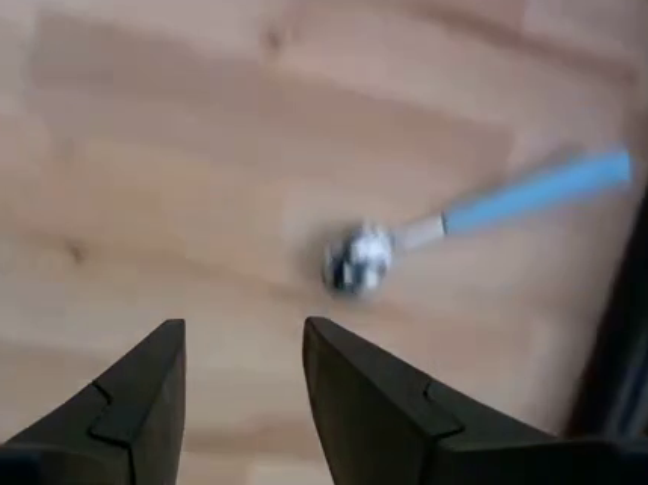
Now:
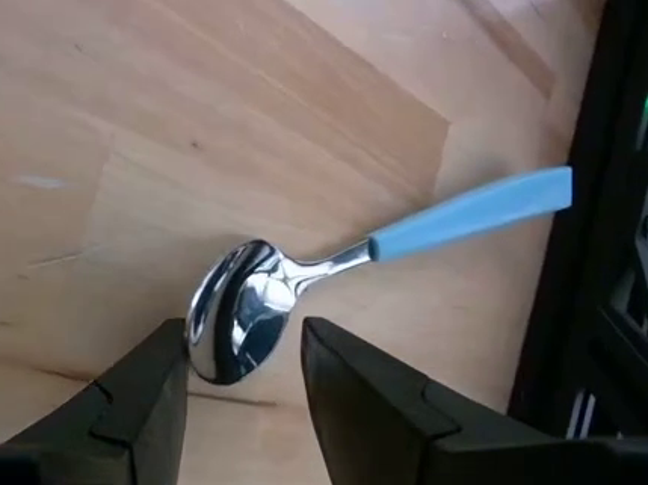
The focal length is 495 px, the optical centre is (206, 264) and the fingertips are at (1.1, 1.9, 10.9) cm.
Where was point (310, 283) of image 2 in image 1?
[403, 244]
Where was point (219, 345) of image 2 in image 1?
[341, 278]
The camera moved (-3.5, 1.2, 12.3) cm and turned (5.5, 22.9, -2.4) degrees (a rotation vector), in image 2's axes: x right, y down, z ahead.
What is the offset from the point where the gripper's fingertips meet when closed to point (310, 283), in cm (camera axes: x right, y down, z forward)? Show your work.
Match in image 1: (403, 244)
Lens distortion: small
Corrected for the turn = (403, 244) rotated by (-5.5, -22.9, 2.4) degrees = (195, 296)
Parallax in x = 195 − 310 = -115 px
Pixels from centre = 195 − 206 = -11 px
Depth = (focal length × move right − pixels from centre × move ahead) ÷ parallax = (495 × (-3.5) − (-11) × 12.3) ÷ (-115) = (-1732.5 − (-135.3)) ÷ (-115) = -1597.2 ÷ (-115) = 13.9 cm
Right of the camera = (x − centre x) × depth ÷ focal length = (310 − 206) × 13.9 ÷ 495 = 2.9 cm
Down from the camera = (y − centre y) × depth ÷ focal length = (283 − 264) × 13.9 ÷ 495 = 0.5 cm
From the fingertips = (right, down, depth) − fingertips = (2.9, 0.5, 13.9) − (1.1, 1.9, 10.9) = (1.8, -1.4, 3.0) cm
Is that point where the fingertips would close? no
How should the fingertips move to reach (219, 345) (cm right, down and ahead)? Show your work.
Match in image 1: (341, 278)
Lens distortion: small
Corrected for the turn = (341, 278) rotated by (-5.5, -22.9, 2.4) degrees = (138, 327)
Parallax in x = 138 − 219 = -81 px
Pixels from centre = 138 − 206 = -68 px
Depth = (focal length × move right − pixels from centre × move ahead) ÷ parallax = (495 × (-3.5) − (-68) × 12.3) ÷ (-81) = (-1732.5 − (-836.4)) ÷ (-81) = -896.1 ÷ (-81) = 11.1 cm
Right of the camera = (x − centre x) × depth ÷ focal length = (219 − 206) × 11.1 ÷ 495 = 0.3 cm
Down from the camera = (y − centre y) × depth ÷ focal length = (345 − 264) × 11.1 ÷ 495 = 1.8 cm
From the fingertips = (right, down, depth) − fingertips = (0.3, 1.8, 11.1) − (1.1, 1.9, 10.9) = (-0.8, -0.1, 0.2) cm
Is that point where the fingertips would close? yes
